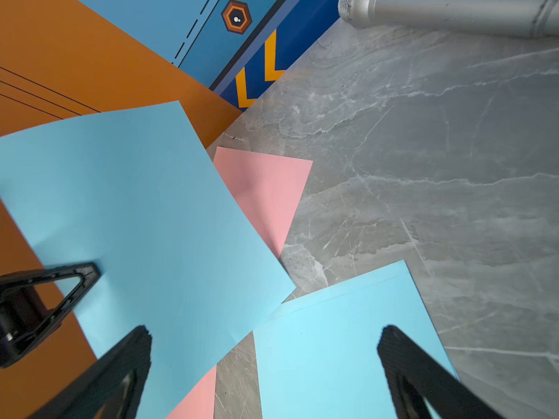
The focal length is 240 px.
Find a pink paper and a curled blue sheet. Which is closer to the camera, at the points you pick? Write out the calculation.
Pink paper: pixel (264, 179), depth ≈ 39.2 cm
Curled blue sheet: pixel (113, 191), depth ≈ 26.0 cm
Compare the depths: 26.0 < 39.2
Closer: curled blue sheet
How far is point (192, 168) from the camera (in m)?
0.31
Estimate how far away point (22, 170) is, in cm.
23.5
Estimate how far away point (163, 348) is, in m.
0.24
